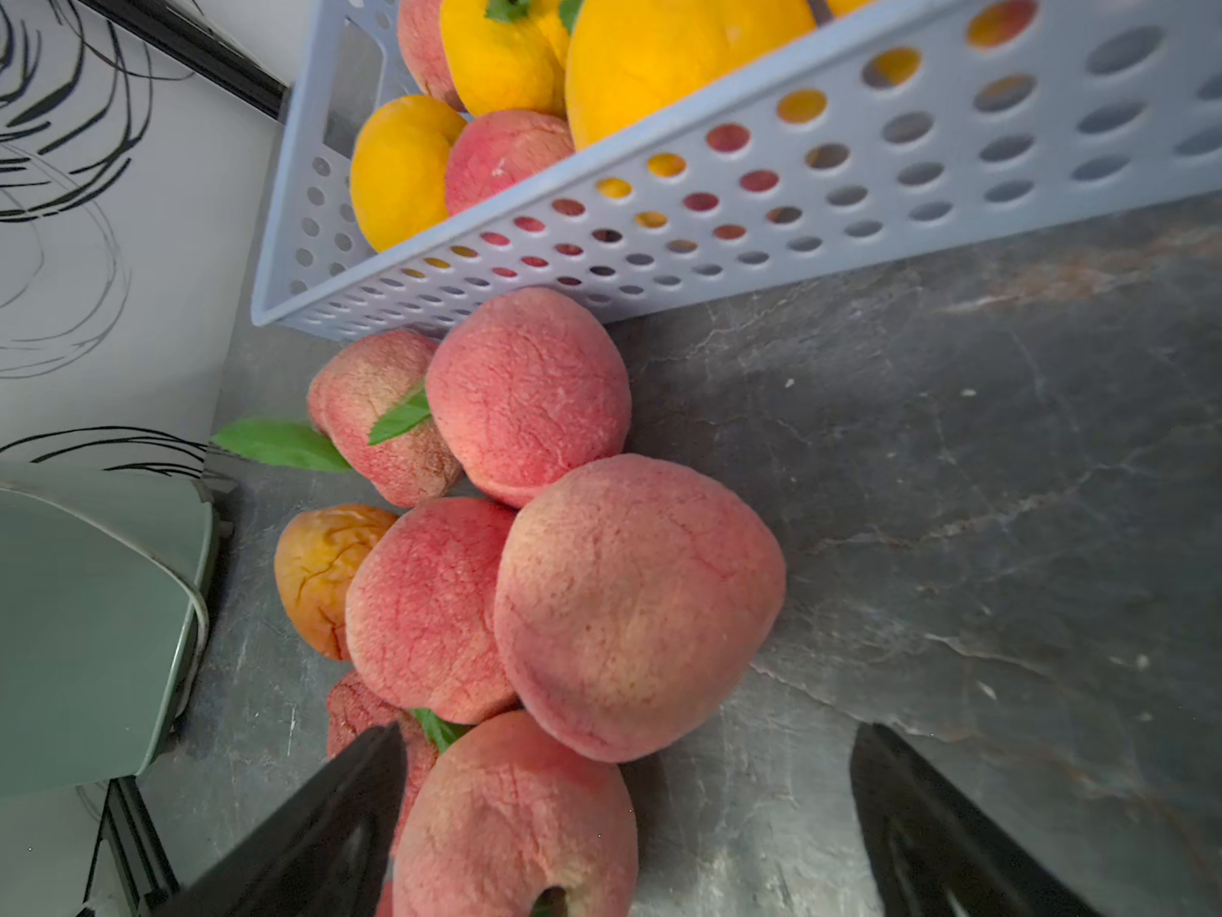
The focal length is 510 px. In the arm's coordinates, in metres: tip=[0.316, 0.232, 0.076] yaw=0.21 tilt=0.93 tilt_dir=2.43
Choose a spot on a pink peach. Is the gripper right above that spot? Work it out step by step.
Pink peach: at (529, 377)
Going straight down, the gripper lands at: (683, 729)
Gap right in the picture ≈ -0.042 m
Gap up in the picture ≈ 0.080 m
Picture right, in the arm's axes = (cos(yaw), sin(yaw)) = (cos(0.21), sin(0.21)) = (0.978, 0.208)
Picture up, in the arm's axes = (-sin(yaw), cos(yaw)) = (-0.208, 0.978)
Move = gap right · picture right + gap up · picture up = -0.042 · (0.978, 0.208) + 0.080 · (-0.208, 0.978) = (-0.058, 0.070) m
Target = tip + move = (0.316, 0.232) + (-0.058, 0.070) = (0.258, 0.302) m
Length of the move = √((-0.058)² + 0.070²) = 0.091 m
Lined up (within 0.02 m)? 0.091 ≥ 0.02, so no
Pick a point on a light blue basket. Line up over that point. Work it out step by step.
Light blue basket: at (1140, 103)
Going straight down, the gripper lands at: (683, 729)
Gap right in the picture ≈ 0.088 m
Gap up in the picture ≈ 0.106 m
Picture right, in the arm's axes = (cos(yaw), sin(yaw)) = (cos(0.21), sin(0.21)) = (0.978, 0.208)
Picture up, in the arm's axes = (-sin(yaw), cos(yaw)) = (-0.208, 0.978)
Move = gap right · picture right + gap up · picture up = 0.088 · (0.978, 0.208) + 0.106 · (-0.208, 0.978) = (0.064, 0.122) m
Target = tip + move = (0.316, 0.232) + (0.064, 0.122) = (0.380, 0.354) m
Length of the move = √(0.064² + 0.122²) = 0.138 m
Lined up to begin with (within 0.02 m)? 0.138 ≥ 0.02, so no
